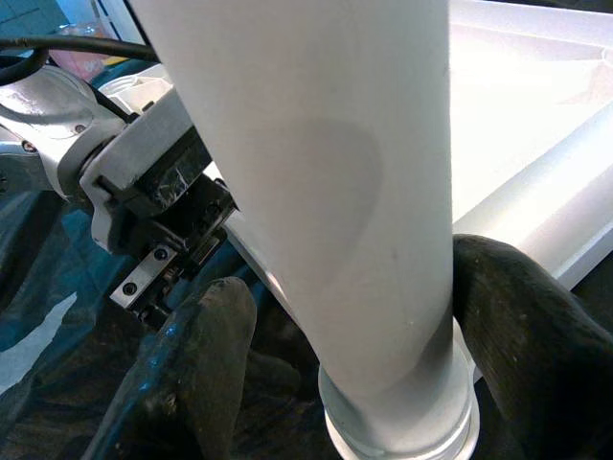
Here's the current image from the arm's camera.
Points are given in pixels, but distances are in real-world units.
### How far is pixel (79, 373) away from pixel (214, 234)?
around 13.9cm

### how far pixel (290, 408) from pixel (429, 319)
around 15.1cm

### Estimate the camera's range to pixel (157, 126).
around 14.8cm

